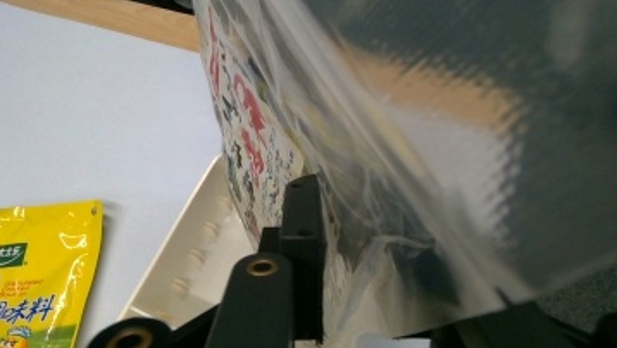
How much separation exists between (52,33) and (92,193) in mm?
246

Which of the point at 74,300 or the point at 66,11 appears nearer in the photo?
the point at 74,300

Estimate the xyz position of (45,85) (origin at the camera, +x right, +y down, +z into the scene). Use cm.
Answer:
(-29.0, -9.8, 41.4)

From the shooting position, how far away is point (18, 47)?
0.45 meters

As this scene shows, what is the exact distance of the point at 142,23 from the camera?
472mm

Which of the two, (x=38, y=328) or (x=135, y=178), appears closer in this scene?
(x=38, y=328)

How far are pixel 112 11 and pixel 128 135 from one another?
219 mm

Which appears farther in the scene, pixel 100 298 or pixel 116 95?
pixel 116 95

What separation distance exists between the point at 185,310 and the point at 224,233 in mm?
68

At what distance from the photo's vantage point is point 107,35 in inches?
17.75

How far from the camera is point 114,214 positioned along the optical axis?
0.33m

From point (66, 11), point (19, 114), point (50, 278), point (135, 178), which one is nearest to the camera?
point (50, 278)

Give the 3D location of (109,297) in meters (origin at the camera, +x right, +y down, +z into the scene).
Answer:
(-0.159, 0.099, 0.297)

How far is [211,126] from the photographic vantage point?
379 mm

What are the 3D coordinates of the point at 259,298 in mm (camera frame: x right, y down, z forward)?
(-8, 21, 62)

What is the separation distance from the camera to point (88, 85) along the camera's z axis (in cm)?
41.2

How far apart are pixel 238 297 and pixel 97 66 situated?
1.480ft

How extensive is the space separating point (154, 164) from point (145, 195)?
0.109ft

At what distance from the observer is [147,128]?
14.99 inches

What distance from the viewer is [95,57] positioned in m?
0.43

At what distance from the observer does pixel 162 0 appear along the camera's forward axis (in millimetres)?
1538

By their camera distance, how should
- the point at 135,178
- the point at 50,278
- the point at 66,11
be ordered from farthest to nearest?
the point at 66,11 > the point at 135,178 > the point at 50,278

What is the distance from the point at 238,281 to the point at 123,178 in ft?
1.08
